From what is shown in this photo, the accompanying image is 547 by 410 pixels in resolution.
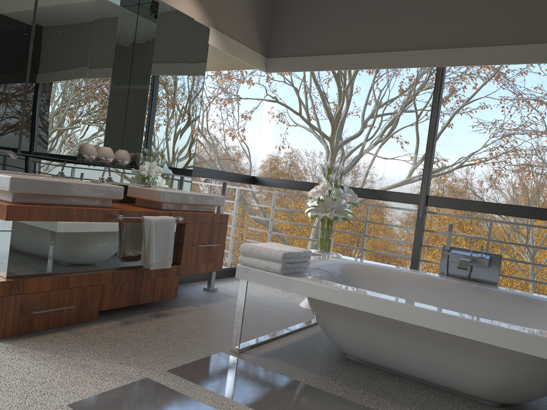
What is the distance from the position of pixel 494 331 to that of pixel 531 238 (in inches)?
1299

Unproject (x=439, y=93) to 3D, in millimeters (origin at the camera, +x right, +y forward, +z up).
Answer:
(1422, 4048, 916)

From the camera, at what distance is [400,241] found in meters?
7.69

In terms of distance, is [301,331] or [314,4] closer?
[301,331]

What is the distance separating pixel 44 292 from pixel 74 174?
0.91 m

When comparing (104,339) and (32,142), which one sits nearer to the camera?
(104,339)

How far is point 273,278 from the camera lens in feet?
8.60

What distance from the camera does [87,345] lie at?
8.36 ft

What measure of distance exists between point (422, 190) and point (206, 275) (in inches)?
85.2

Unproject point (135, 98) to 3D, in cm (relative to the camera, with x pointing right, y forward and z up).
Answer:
(-109, 377, 81)

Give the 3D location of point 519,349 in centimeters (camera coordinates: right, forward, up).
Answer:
(102, 196, -62)

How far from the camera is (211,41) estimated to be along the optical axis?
4.25m

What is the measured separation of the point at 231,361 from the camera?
8.49 feet

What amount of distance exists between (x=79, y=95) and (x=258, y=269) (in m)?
1.73

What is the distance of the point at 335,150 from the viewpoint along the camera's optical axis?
16.8m

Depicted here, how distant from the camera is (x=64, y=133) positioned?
314 centimetres

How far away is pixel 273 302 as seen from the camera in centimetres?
407

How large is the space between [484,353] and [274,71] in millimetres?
3554

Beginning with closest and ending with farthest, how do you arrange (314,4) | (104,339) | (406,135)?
(104,339) → (314,4) → (406,135)

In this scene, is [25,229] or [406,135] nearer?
[25,229]

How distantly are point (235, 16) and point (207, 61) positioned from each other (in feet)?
18.3

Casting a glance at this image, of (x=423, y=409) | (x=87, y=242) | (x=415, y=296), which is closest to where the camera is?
(x=423, y=409)

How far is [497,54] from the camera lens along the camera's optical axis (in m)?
3.80
